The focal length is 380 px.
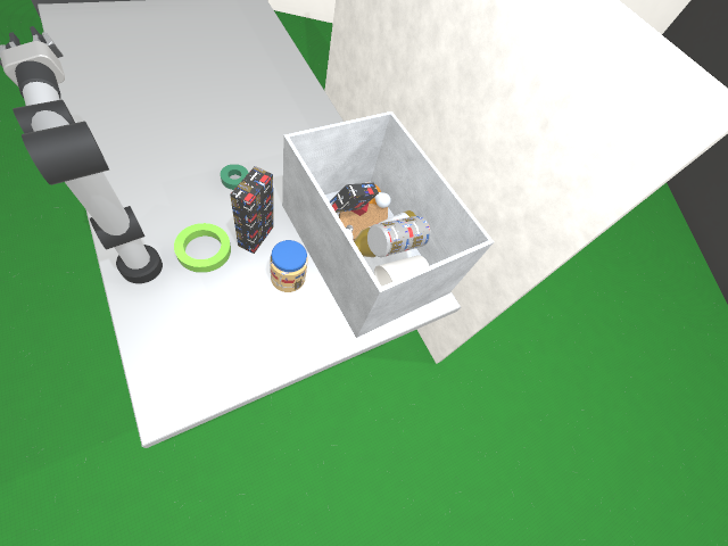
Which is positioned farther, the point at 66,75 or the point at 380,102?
the point at 380,102

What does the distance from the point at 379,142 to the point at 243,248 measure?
40.5 centimetres

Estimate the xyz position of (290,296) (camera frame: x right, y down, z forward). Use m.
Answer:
(-0.159, 0.051, 0.832)

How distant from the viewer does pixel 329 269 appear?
0.807m

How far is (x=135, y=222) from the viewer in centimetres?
66.2

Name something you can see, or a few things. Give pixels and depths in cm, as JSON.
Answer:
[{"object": "can", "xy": [398, 236], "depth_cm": 73.5}, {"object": "box", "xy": [354, 197], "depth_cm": 78.6}]

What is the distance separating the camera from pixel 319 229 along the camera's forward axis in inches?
30.49

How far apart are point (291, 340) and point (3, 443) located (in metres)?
1.263

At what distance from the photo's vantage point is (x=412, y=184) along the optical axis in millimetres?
879

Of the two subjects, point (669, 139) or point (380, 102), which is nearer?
point (669, 139)

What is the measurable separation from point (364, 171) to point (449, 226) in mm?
298

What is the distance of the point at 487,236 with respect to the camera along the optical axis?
73.3cm

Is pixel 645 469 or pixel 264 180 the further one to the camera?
pixel 645 469

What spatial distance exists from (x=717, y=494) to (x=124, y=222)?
2.474 meters

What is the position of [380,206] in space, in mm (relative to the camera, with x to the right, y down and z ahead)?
(39, -159, 916)

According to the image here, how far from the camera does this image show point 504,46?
0.928m

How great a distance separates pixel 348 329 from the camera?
0.821m

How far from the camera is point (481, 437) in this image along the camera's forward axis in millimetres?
1619
